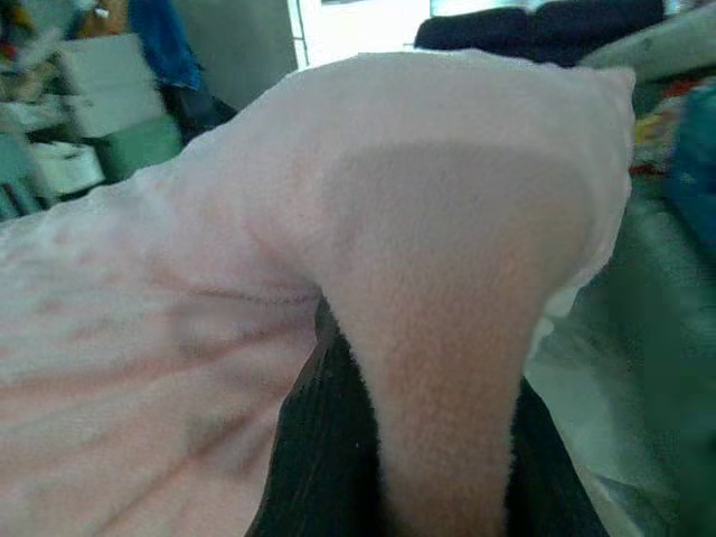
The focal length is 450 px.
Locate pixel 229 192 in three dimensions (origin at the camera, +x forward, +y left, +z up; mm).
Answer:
(100, 28, 16)

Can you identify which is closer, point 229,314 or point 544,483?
point 544,483

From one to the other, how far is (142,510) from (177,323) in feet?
0.140

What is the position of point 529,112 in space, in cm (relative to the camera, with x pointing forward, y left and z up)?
(7.3, -2.7, 2.5)

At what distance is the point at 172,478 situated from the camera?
93 millimetres

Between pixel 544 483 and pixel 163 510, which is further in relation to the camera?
pixel 163 510

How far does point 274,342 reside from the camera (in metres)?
0.110

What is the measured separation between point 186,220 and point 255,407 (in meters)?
0.053

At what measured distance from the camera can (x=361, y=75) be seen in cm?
8.5

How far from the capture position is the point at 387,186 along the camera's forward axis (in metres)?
0.066

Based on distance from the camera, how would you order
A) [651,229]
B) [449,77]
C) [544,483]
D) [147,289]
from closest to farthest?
[544,483]
[449,77]
[147,289]
[651,229]

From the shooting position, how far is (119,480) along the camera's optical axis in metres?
0.095

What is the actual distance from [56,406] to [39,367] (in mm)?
16

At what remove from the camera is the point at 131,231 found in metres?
0.135

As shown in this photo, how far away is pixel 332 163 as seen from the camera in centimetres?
7.1

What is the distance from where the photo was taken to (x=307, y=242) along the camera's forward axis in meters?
0.071

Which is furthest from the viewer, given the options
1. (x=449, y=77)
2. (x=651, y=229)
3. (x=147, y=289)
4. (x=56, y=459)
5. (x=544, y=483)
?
(x=651, y=229)

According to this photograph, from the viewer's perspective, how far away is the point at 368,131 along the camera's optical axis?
0.074 meters

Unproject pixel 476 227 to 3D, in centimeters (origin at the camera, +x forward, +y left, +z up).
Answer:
(6.0, -1.5, 0.5)

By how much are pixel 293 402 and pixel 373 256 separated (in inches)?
0.87

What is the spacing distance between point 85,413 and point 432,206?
3.69 inches

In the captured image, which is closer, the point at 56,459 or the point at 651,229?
the point at 56,459
